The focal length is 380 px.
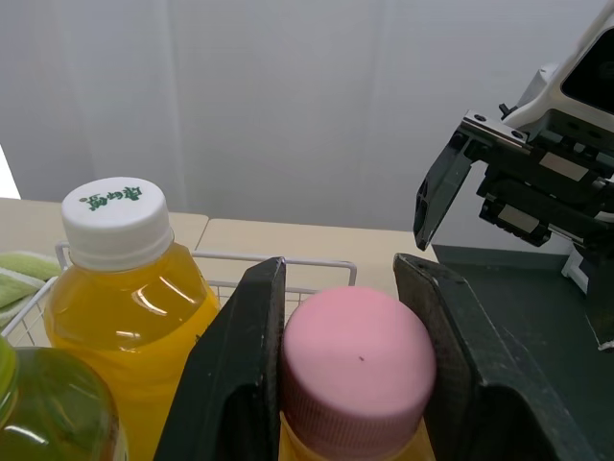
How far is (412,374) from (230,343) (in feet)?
0.11

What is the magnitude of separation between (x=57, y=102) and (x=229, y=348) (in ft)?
3.23

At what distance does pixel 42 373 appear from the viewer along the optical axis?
0.345 ft

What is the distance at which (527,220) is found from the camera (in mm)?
183

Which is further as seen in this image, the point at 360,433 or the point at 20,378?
the point at 20,378

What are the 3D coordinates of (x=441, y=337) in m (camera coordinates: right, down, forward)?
(0.025, 0.020, 0.070)

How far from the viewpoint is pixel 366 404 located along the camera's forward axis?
0.06m

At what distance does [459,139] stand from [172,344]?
0.15m

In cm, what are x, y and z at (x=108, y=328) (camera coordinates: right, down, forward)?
(-6.6, 3.2, 12.4)

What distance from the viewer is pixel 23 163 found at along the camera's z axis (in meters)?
0.82

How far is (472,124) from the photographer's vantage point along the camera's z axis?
0.559ft

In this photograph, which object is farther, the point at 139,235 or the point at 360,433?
the point at 139,235

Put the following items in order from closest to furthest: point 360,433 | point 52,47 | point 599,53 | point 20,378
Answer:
1. point 360,433
2. point 20,378
3. point 599,53
4. point 52,47

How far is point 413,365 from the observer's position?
0.07m

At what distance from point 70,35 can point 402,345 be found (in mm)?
1011

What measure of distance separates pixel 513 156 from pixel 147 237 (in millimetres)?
157

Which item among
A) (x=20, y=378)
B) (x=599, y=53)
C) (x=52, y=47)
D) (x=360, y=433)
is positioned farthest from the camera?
(x=52, y=47)

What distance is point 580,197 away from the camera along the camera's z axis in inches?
6.73

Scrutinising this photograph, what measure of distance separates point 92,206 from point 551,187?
0.19m

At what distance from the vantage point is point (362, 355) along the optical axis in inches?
2.81

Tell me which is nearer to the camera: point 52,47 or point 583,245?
point 583,245

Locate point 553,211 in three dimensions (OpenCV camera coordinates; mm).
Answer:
(115, -9, 177)

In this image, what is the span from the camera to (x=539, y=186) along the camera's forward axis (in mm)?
173
